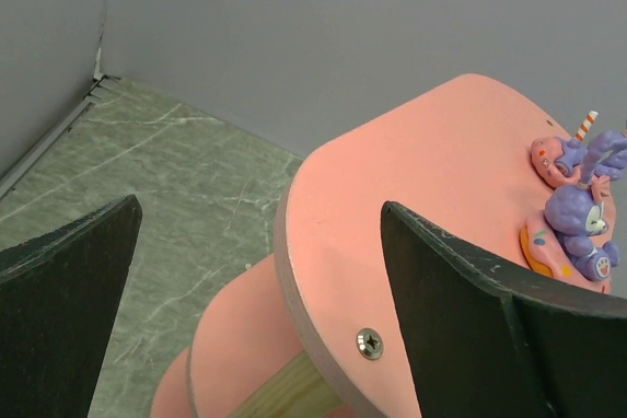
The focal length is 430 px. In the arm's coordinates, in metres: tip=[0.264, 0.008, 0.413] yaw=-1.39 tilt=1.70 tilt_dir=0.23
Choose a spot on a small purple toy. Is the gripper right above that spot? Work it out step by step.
Small purple toy: pixel (575, 207)
Going straight down, the gripper lands at: (224, 264)
Offset right in the picture ≈ 0.193 m
Offset up in the picture ≈ 0.065 m
Picture right, in the arm's axes = (cos(yaw), sin(yaw)) = (cos(-1.39), sin(-1.39)) = (0.180, -0.984)
Picture up, in the arm's axes = (-sin(yaw), cos(yaw)) = (0.984, 0.180)
Move = offset right × picture right + offset up × picture up = 0.193 × (0.180, -0.984) + 0.065 × (0.984, 0.180) = (0.099, -0.178) m
New position = tip + move = (0.264, 0.008) + (0.099, -0.178) = (0.363, -0.170) m
Length of the move = √(0.099² + (-0.178)²) = 0.204 m
Lined up (within 0.02 m)? 0.204 ≥ 0.02, so no
